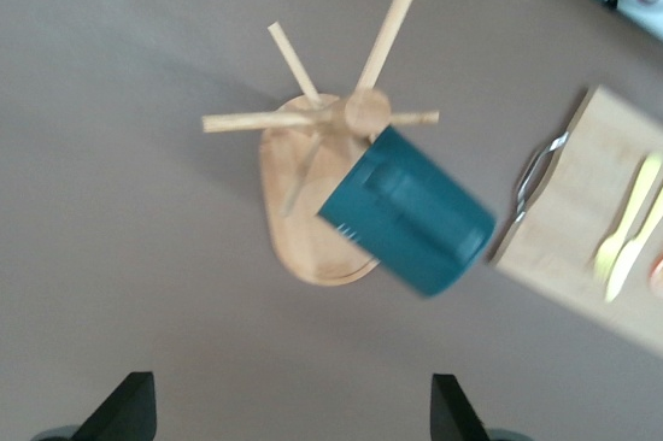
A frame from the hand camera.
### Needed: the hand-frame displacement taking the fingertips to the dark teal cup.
0.054 m right, then 0.063 m up, then 0.115 m forward

